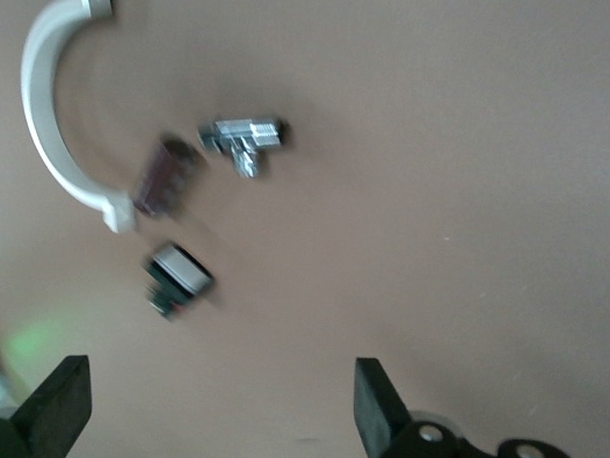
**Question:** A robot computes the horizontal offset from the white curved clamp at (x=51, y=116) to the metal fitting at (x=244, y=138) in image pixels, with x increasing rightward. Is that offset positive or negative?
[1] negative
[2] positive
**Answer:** 2

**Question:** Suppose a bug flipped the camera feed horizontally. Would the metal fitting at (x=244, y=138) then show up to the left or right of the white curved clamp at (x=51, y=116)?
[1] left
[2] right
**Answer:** 1

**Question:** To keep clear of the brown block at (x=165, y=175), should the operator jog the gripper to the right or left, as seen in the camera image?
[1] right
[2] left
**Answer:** 1

